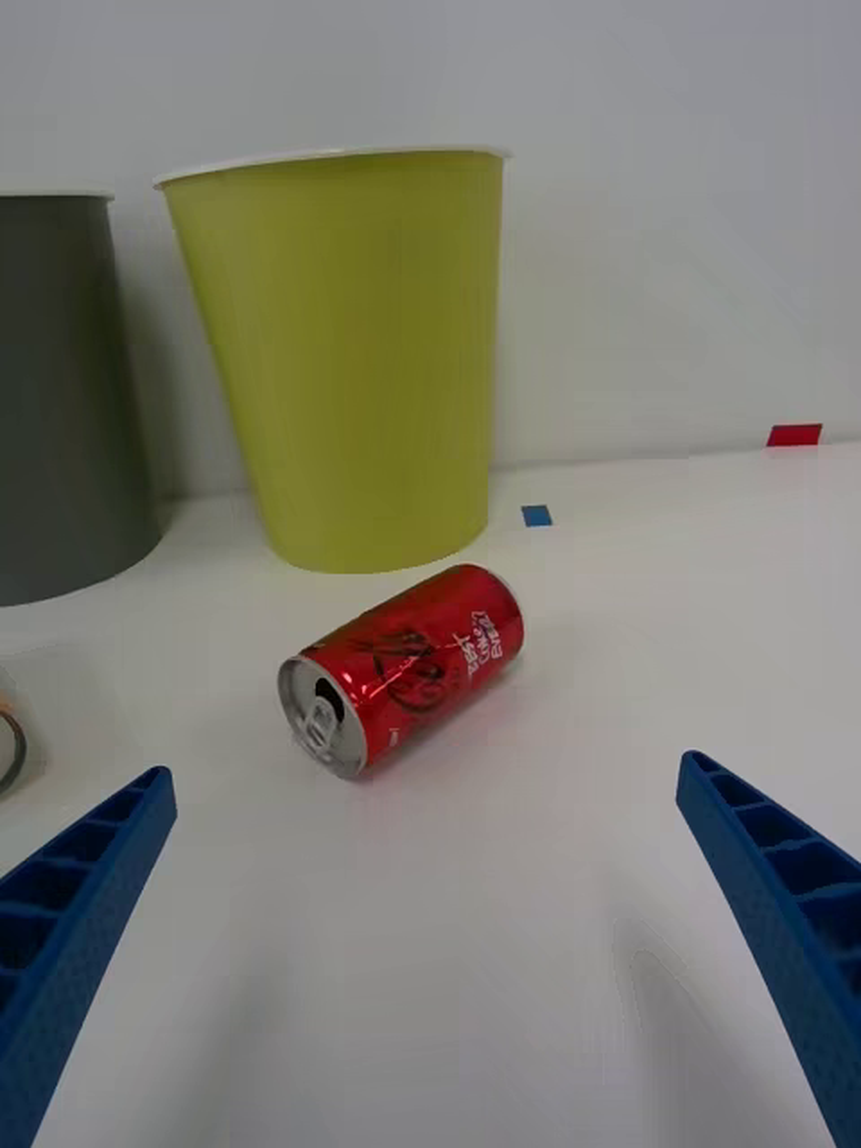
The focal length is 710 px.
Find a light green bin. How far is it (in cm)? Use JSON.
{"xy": [348, 359], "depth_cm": 37.6}
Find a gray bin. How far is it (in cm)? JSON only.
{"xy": [52, 433], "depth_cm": 41.3}
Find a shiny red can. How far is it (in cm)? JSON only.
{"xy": [404, 666], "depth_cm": 27.4}
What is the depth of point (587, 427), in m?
0.591
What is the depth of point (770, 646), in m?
0.342
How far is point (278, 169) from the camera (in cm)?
32.4
